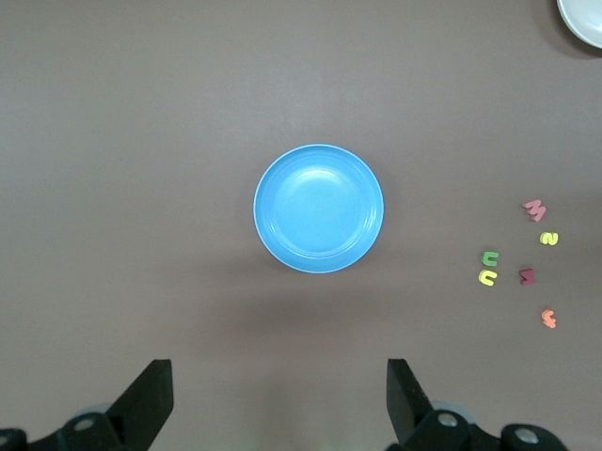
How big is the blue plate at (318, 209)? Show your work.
Actual size ≈ 19.6 cm
Opposite edges: (254, 209), (383, 209)
Apparent size = 383 - 254 = 129 px
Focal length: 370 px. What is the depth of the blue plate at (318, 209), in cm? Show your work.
Depth = focal length × actual size / apparent size = 370 × 19.6 / 129 = 56.2 cm
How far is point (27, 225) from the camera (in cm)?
58.1
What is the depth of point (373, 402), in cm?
63.4
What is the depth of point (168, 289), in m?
0.600
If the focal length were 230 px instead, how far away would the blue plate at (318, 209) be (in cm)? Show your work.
Depth = focal length × actual size / apparent size = 230 × 19.6 / 129 = 34.9 cm
